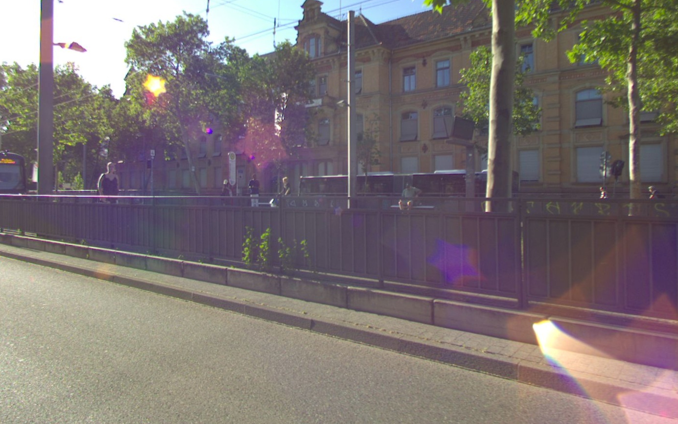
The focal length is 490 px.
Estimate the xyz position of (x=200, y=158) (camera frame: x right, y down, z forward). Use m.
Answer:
(-18.10, -6.74, 61.96)

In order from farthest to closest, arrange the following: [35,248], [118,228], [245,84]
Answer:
[245,84]
[35,248]
[118,228]

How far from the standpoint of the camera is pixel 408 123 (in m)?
44.9

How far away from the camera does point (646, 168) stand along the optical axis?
34777 mm

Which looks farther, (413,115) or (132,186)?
(132,186)

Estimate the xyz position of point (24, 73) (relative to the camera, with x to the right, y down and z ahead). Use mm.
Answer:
(-24000, -10209, 34726)

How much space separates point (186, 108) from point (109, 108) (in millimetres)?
12148

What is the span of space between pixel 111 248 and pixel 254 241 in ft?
12.1

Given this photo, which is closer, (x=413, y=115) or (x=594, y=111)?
(x=594, y=111)

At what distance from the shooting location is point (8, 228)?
11.6 meters

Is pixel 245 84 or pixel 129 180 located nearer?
pixel 245 84

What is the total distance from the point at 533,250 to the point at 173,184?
67220 mm

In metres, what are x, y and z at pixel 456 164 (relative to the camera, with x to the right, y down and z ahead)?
(9.83, -3.94, 42.22)

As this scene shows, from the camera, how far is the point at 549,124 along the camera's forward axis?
3760 cm

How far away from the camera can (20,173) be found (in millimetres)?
25925

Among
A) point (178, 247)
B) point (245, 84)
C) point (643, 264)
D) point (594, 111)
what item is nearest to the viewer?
point (643, 264)

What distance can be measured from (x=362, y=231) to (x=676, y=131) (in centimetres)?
2177

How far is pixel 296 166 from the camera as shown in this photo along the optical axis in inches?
1984

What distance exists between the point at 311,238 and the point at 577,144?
36.0m

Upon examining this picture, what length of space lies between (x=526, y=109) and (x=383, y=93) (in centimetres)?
1855

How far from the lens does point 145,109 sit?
130ft

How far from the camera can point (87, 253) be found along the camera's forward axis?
867cm

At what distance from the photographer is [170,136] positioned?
153 ft
